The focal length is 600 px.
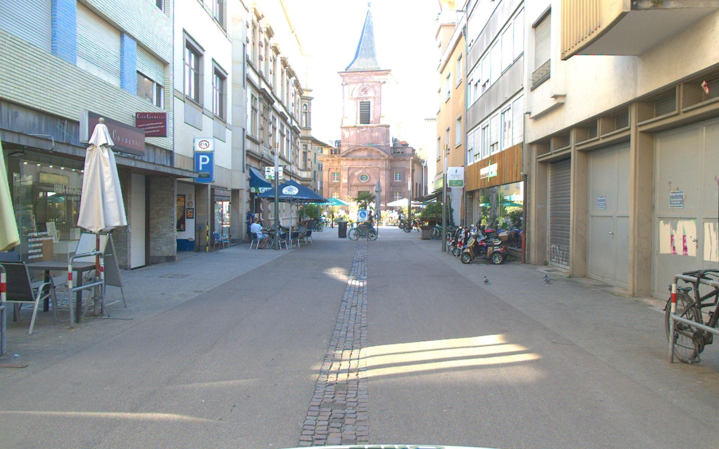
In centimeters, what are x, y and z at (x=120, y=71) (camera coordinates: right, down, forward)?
(-619, -362, 1531)

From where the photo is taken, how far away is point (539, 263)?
19.0 meters

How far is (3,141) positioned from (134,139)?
7.82 m

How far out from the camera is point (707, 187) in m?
10.1

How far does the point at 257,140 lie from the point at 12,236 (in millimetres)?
28311

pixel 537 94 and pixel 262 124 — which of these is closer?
pixel 537 94

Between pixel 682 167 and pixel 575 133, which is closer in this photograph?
pixel 682 167

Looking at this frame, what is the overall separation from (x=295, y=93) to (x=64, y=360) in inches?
1826

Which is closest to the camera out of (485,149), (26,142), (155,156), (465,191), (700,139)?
(26,142)

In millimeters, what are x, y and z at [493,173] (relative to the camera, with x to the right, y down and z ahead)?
(5138, -1825, 24264)

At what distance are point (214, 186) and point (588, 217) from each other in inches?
598

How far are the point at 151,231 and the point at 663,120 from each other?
1464 centimetres

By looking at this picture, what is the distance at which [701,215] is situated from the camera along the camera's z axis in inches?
404

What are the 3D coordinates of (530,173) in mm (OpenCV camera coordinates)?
(5302, -1459, 19372)

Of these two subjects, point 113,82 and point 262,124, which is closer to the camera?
point 113,82

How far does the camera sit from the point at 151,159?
17.4 metres

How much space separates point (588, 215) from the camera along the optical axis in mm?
15370

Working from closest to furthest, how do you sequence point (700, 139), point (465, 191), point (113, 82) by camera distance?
point (700, 139), point (113, 82), point (465, 191)

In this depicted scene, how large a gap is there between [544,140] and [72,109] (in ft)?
41.9

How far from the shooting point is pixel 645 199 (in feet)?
38.8

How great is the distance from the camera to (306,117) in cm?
5775

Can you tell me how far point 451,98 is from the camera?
37.7 metres

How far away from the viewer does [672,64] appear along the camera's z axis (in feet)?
33.8
